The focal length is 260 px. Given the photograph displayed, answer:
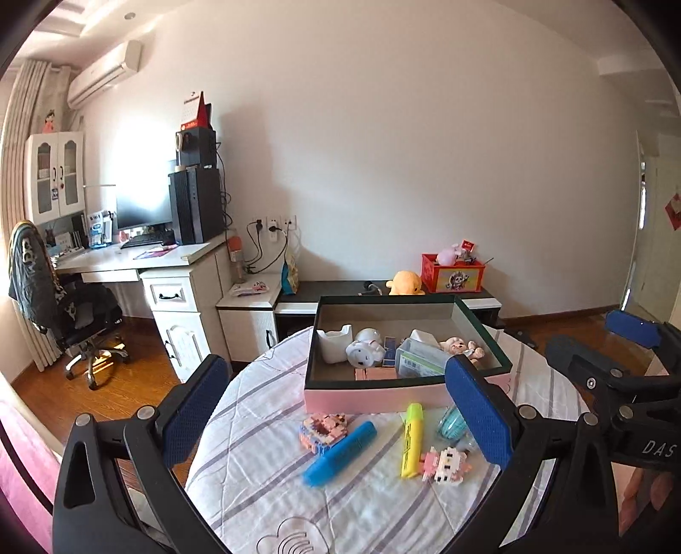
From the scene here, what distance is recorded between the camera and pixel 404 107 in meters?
1.21

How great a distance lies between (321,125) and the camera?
49.48 inches

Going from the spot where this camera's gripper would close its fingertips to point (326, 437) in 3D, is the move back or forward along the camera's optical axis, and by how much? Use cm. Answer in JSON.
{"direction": "forward", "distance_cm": 12.0}

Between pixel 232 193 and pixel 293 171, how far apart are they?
14.96 inches

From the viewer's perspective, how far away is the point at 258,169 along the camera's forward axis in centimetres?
133.6

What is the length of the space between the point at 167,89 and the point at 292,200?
1.23 m

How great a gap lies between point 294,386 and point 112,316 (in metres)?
1.60

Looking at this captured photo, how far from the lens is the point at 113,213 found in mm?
1386

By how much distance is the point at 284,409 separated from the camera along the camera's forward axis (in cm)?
31.1

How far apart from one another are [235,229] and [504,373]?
147.5cm

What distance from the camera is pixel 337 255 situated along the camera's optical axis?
150.8cm

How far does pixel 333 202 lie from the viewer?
55.33 inches

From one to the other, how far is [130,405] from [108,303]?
0.67 m

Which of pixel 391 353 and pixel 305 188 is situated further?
pixel 305 188

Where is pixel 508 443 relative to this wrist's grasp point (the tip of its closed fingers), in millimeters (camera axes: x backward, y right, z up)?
(77, 52, -14)

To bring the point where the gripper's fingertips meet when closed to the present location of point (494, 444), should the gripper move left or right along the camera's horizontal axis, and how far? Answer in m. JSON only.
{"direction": "right", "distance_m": 0.052}

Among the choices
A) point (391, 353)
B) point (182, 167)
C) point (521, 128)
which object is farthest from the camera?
point (521, 128)

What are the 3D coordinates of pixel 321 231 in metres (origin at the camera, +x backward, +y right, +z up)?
(-1.461, -0.071, 0.276)

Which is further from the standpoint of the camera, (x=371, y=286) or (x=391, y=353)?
(x=371, y=286)

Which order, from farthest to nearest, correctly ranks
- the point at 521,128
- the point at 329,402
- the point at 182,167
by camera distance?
the point at 521,128, the point at 182,167, the point at 329,402

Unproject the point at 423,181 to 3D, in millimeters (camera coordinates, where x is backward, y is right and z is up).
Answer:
(-1355, 506, 561)

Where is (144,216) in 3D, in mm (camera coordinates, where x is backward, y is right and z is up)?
(-1257, -1150, 389)

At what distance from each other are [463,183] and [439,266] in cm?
54.6

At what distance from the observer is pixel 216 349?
118.2cm

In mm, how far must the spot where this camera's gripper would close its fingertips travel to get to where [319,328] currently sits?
328

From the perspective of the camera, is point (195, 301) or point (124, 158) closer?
point (195, 301)

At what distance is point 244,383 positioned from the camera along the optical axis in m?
0.35
